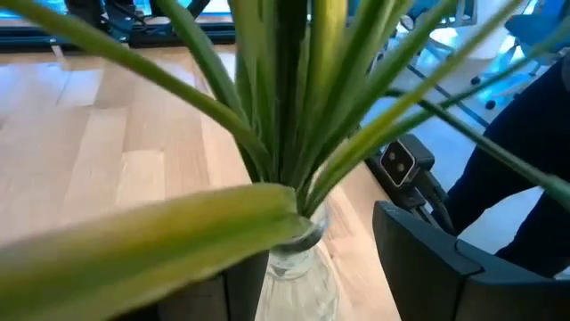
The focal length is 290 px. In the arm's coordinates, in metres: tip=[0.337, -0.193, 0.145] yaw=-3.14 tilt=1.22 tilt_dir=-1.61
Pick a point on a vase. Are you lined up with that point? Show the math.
Vase: at (299, 291)
Going straight down, the gripper lands at: (314, 213)
Error right in the picture ≈ 0.013 m (measured in the arm's xy plane; from this camera angle, the point appears left of the landing spot)
Error up in the picture ≈ 0.033 m (measured in the arm's xy plane; from this camera angle, the point appears below the landing spot)
Picture right, in the arm's axes = (cos(yaw), sin(yaw)) = (cos(-3.14), sin(-3.14)) = (-1.000, -0.002)
Picture up, in the arm's axes = (-sin(yaw), cos(yaw)) = (0.002, -1.000)
Move = error right × picture right + error up × picture up = 0.013 × (-1.000, -0.002) + 0.033 × (0.002, -1.000) = (-0.013, -0.033) m
Target = tip + move = (0.337, -0.193) + (-0.013, -0.033) = (0.324, -0.226) m
Distance to move = √((-0.013)² + (-0.033)²) = 0.035 m
Lined up (within 0.02 m)? 0.035 ≥ 0.02, so no
